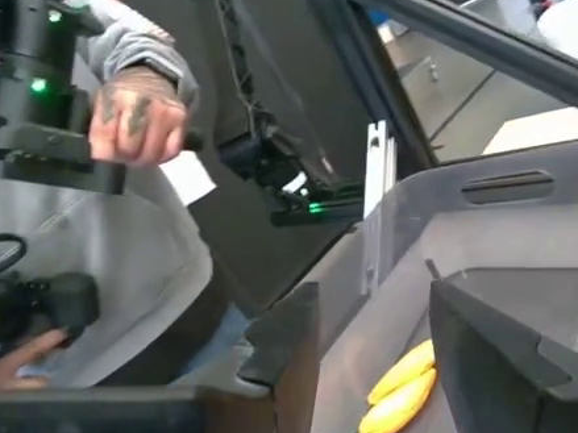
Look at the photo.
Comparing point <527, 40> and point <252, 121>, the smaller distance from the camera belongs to point <527, 40>.
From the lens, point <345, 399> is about 26 centimetres away.
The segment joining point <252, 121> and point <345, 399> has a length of 36 centimetres.
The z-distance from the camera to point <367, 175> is 37 centimetres.
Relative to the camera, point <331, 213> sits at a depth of 52 centimetres.
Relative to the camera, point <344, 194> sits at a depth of 53 centimetres.
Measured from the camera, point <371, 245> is 31 centimetres away.
